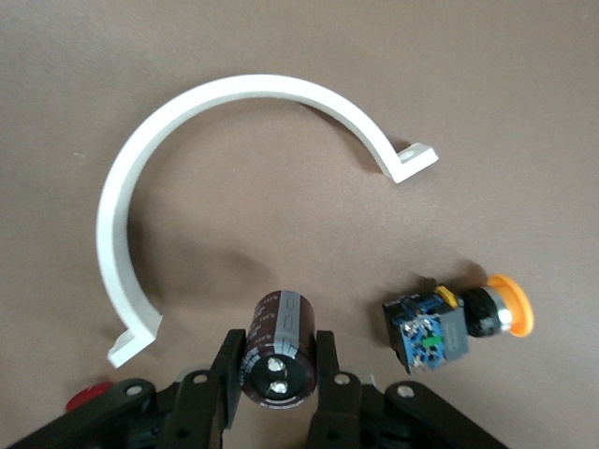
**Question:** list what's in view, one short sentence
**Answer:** A white curved bracket, a capacitor, an orange-capped button switch, a partly hidden red object and the black gripper on a brown surface.

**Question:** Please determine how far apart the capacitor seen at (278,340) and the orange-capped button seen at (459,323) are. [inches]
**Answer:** Approx. 4.8 inches.

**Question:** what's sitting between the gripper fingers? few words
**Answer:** a dark cylindrical capacitor

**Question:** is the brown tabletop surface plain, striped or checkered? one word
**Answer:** plain

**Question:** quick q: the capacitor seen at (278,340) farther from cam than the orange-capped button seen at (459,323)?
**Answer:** No.

